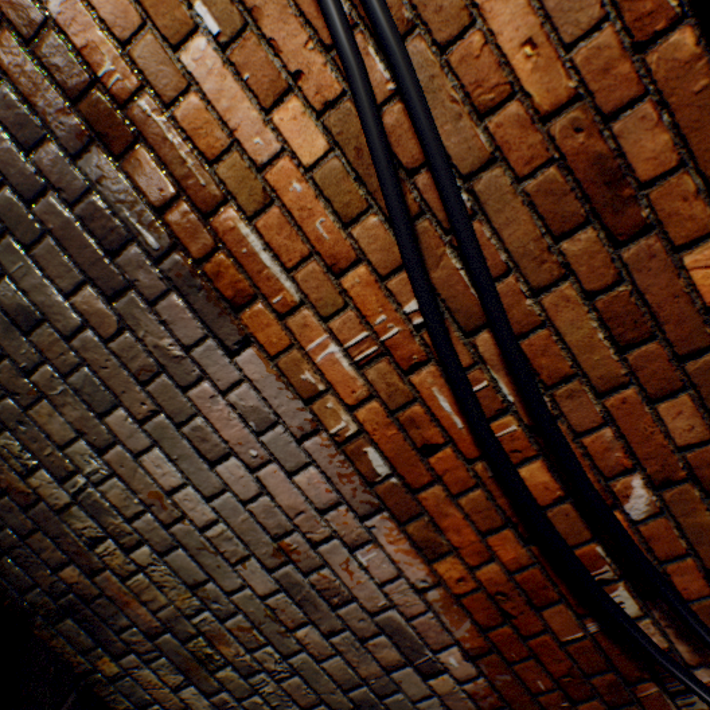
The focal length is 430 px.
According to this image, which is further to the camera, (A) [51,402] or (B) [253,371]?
(A) [51,402]

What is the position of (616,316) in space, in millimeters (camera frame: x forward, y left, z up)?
(1014, -611, 88)

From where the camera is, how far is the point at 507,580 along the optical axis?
1289 millimetres

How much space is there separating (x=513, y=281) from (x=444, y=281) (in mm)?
160

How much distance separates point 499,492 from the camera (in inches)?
47.7

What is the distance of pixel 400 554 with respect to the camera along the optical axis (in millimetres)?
1311

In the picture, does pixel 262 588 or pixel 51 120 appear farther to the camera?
pixel 262 588

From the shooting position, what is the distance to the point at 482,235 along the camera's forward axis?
102 centimetres

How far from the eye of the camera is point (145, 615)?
147 centimetres

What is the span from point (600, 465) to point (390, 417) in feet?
1.87

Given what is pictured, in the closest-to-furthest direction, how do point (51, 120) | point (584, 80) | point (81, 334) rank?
point (584, 80) → point (51, 120) → point (81, 334)

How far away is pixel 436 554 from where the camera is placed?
1295mm

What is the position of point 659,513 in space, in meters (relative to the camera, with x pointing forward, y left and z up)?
(1.15, -0.82, -0.43)

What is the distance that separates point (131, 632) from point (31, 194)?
57.3 inches

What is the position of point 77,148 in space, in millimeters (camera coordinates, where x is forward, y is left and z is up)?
(1093, 698, 517)

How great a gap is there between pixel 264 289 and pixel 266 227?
0.16 m

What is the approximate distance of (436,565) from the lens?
1.31 m

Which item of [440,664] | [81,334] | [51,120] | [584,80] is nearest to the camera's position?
[584,80]

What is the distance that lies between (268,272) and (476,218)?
528mm

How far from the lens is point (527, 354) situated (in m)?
1.08

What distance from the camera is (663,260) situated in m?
0.95

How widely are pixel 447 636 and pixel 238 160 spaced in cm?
154

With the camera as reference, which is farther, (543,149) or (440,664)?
(440,664)
